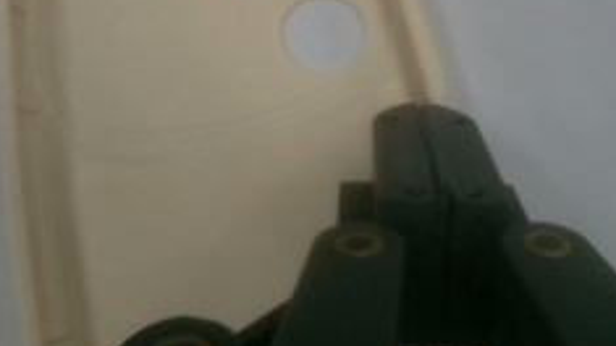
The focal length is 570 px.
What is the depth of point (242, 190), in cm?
9.7
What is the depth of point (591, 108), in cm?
11.7
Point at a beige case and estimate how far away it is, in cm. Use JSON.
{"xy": [187, 142], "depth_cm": 9.8}
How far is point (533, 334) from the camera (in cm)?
6.1
